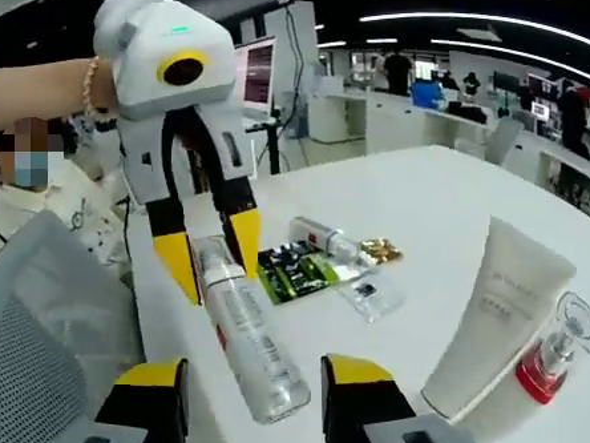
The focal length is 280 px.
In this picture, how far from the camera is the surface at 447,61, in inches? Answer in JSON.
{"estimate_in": 172.7}
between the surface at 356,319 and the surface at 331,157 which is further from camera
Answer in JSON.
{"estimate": "surface at 331,157"}
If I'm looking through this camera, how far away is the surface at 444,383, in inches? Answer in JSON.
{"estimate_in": 6.5}
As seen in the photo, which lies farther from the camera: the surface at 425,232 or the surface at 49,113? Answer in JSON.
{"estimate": "surface at 425,232"}
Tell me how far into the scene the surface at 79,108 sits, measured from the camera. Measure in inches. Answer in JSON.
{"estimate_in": 7.1}
